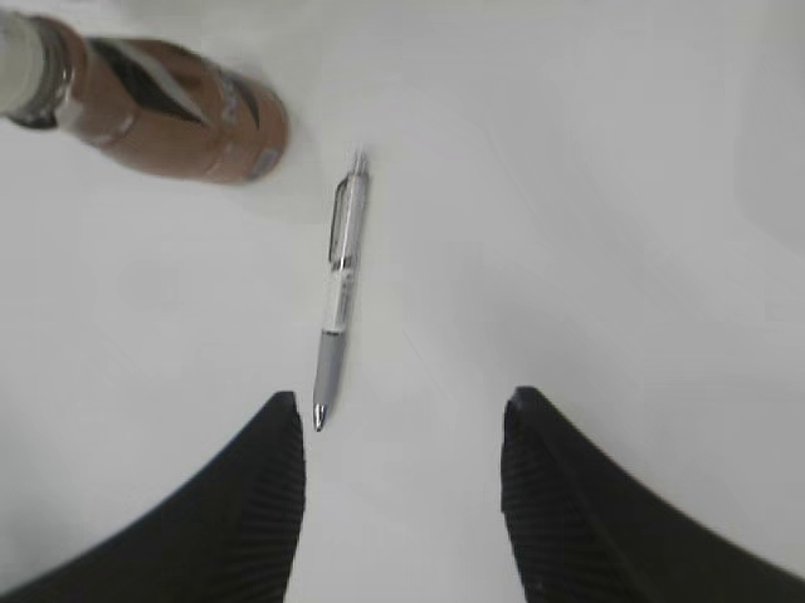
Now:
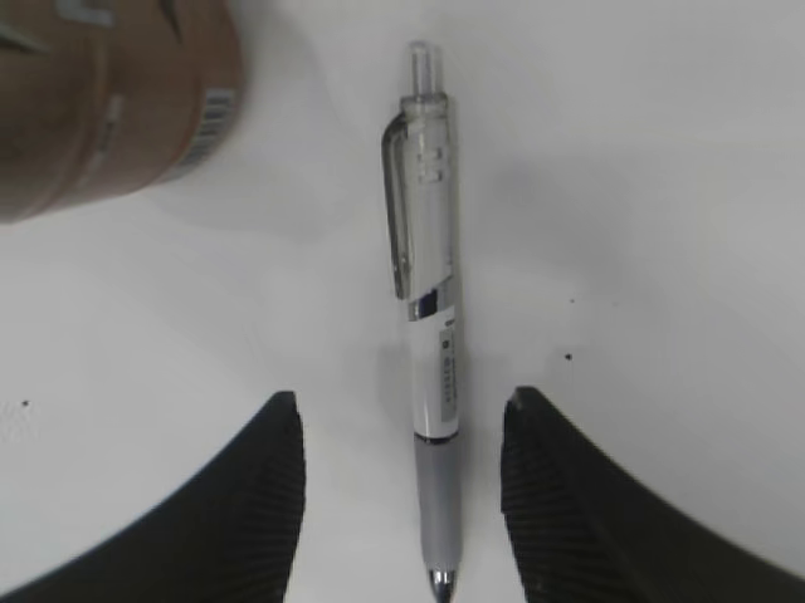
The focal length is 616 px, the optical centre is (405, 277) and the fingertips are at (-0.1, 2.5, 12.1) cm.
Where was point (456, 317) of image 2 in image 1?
[353, 277]
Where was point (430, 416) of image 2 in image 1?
[330, 320]
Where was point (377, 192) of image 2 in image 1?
[330, 212]
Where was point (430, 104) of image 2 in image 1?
[359, 177]
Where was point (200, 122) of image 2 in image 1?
[258, 162]
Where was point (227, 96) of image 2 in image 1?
[273, 153]
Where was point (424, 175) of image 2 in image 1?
[350, 206]
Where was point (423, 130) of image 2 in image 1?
[353, 186]
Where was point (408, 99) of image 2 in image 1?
[350, 173]
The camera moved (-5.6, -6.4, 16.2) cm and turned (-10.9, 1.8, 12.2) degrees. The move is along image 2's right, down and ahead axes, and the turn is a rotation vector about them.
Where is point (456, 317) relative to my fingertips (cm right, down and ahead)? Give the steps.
Same point in image 1: (353, 277)
Lens distortion: small
With the camera's turn undone = (353, 277) rotated by (10.9, -1.8, -12.2) degrees = (321, 173)
Shift in y = 173 - 317 = -144 px
Pixels from centre = 173 - 277 = -104 px
Depth = (focal length * move down - pixels from centre * move ahead) / shift = (616 * (-6.4) - (-104) * 16.2) / (-144) = (-3942.4 - (-1684.8)) / (-144) = -2257.6 / (-144) = 15.7 cm
Right of the camera = (x - centre x) * depth / focal length = (456 - 405) * 15.7 / 616 = 1.3 cm
Down from the camera = (y - centre y) * depth / focal length = (317 - 277) * 15.7 / 616 = 1.0 cm
Offset = (right, down, depth) - fingertips = (1.3, 1.0, 15.7) - (-0.1, 2.5, 12.1) = (1.4, -1.5, 3.6) cm
If I closed now, would that point be between the fingertips? no
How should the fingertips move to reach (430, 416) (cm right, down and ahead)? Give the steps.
Same point in image 1: (330, 320)
Lens distortion: small
With the camera's turn undone = (330, 320) rotated by (10.9, -1.8, -12.2) degrees = (309, 220)
Shift in y = 220 - 416 = -196 px
Pixels from centre = 220 - 277 = -57 px
Depth = (focal length * move down - pixels from centre * move ahead) / shift = (616 * (-6.4) - (-57) * 16.2) / (-196) = (-3942.4 - (-923.4)) / (-196) = -3019 / (-196) = 15.4 cm
Right of the camera = (x - centre x) * depth / focal length = (430 - 405) * 15.4 / 616 = 0.6 cm
Down from the camera = (y - centre y) * depth / focal length = (416 - 277) * 15.4 / 616 = 3.5 cm
Offset = (right, down, depth) - fingertips = (0.6, 3.5, 15.4) - (-0.1, 2.5, 12.1) = (0.7, 1.0, 3.3) cm
If I closed now, would that point be between the fingertips? no
